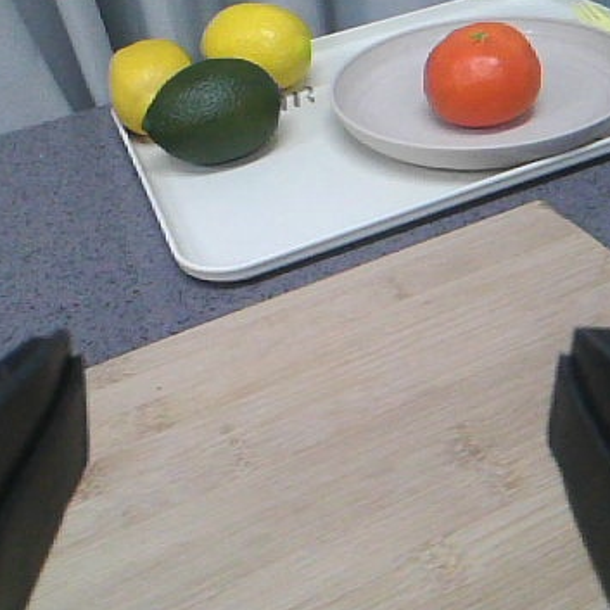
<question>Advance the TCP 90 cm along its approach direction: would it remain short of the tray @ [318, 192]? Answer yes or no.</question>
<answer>no</answer>
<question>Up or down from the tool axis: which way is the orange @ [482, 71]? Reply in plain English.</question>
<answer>In the end effector's frame, pointing straight at the orange @ [482, 71] requires the gripper to move down.</answer>
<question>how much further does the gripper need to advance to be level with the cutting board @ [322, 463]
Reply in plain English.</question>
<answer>Along where the gripper points, the separation between its tips and the cutting board is 16.1 cm.</answer>
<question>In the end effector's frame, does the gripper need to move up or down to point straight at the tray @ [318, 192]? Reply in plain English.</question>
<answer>For pointing at the tray @ [318, 192], the required vertical shift in the gripper frame is down.</answer>
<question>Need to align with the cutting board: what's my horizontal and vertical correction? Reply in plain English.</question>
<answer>The alignment correction needed for the cutting board in the gripper's own frame is 0.4 cm to the right and 13.1 cm down.</answer>
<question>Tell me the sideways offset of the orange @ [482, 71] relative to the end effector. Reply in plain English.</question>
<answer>Measured sideways from the fingers, the position of the orange @ [482, 71] is 10.3 cm to the right.</answer>
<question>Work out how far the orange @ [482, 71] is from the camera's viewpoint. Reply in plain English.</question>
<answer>Along the camera's viewing axis, the orange @ [482, 71] is 49.9 cm out.</answer>
